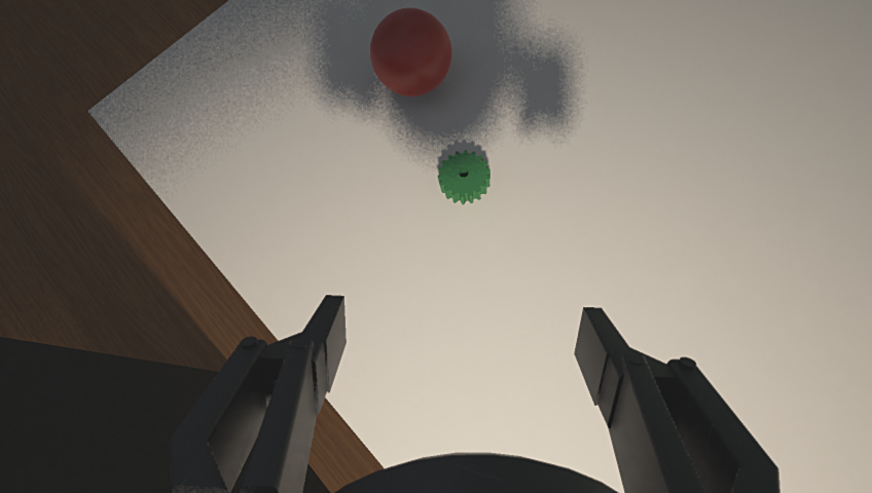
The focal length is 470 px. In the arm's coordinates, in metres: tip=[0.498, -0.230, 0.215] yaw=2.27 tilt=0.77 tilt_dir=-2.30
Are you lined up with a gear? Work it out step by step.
Gear: pixel (464, 177)
Where the gripper would land if lowered vertically: (479, 367)
Gap right in the picture ≈ -0.014 m
Gap up in the picture ≈ 0.148 m
Picture right, in the arm's axes = (cos(yaw), sin(yaw)) = (cos(2.27), sin(2.27)) = (-0.644, 0.765)
Picture up, in the arm's axes = (-sin(yaw), cos(yaw)) = (-0.765, -0.644)
Move = gap right * picture right + gap up * picture up = -0.014 * (-0.644, 0.765) + 0.148 * (-0.765, -0.644) = (-0.104, -0.106) m
Goal = tip + move = (0.498, -0.230) + (-0.104, -0.106) = (0.394, -0.336) m
Length of the move = sqrt((-0.104)^2 + (-0.106)^2) = 0.148 m
Lined up (within 0.02 m)? 0.148 >= 0.02, so no
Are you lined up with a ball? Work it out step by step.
Ball: pixel (410, 51)
Where the gripper would land if lowered vertically: (479, 367)
Gap right in the picture ≈ -0.052 m
Gap up in the picture ≈ 0.223 m
Picture right, in the arm's axes = (cos(yaw), sin(yaw)) = (cos(2.27), sin(2.27)) = (-0.644, 0.765)
Picture up, in the arm's axes = (-sin(yaw), cos(yaw)) = (-0.765, -0.644)
Move = gap right * picture right + gap up * picture up = -0.052 * (-0.644, 0.765) + 0.223 * (-0.765, -0.644) = (-0.137, -0.183) m
Goal = tip + move = (0.498, -0.230) + (-0.137, -0.183) = (0.361, -0.413) m
Length of the move = sqrt((-0.137)^2 + (-0.183)^2) = 0.229 m
Lined up (within 0.02 m)? 0.229 >= 0.02, so no
